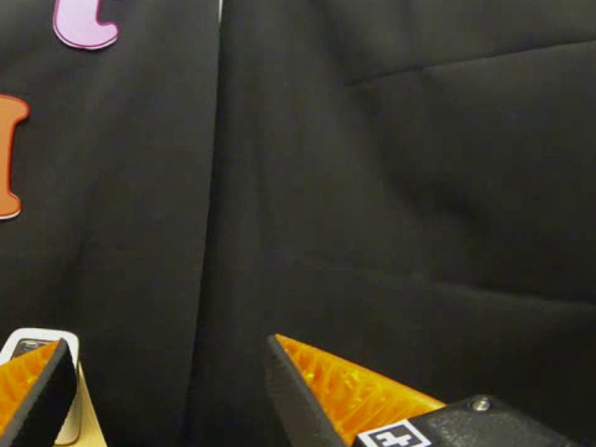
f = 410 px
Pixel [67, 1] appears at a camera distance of 29 in.
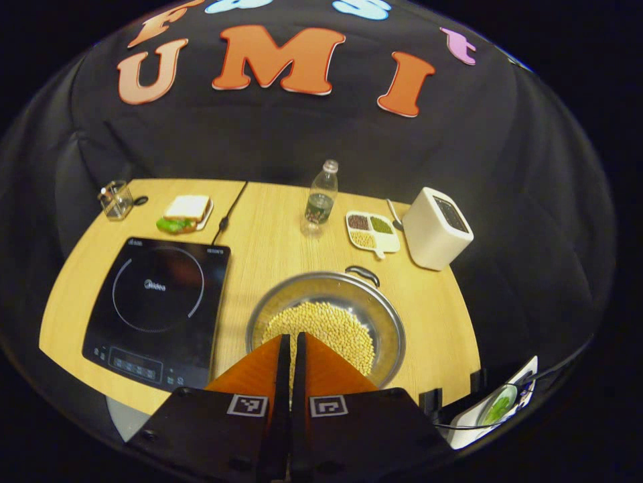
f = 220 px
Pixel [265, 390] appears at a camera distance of 3 in.
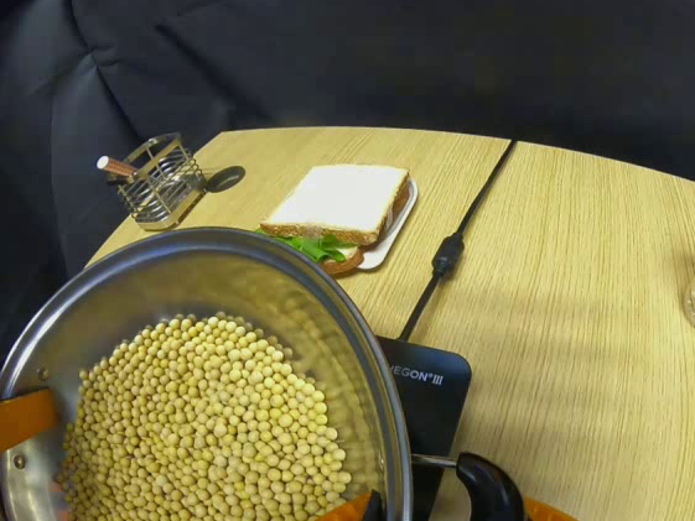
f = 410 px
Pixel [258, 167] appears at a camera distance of 23 in.
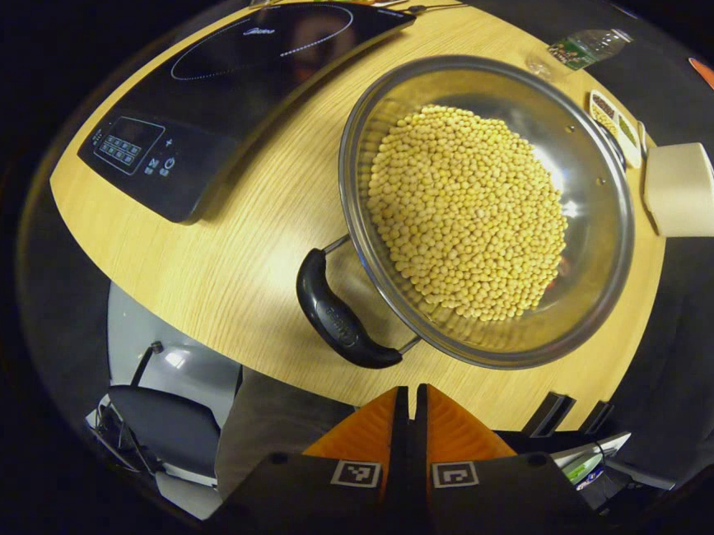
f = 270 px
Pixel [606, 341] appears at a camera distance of 8 in.
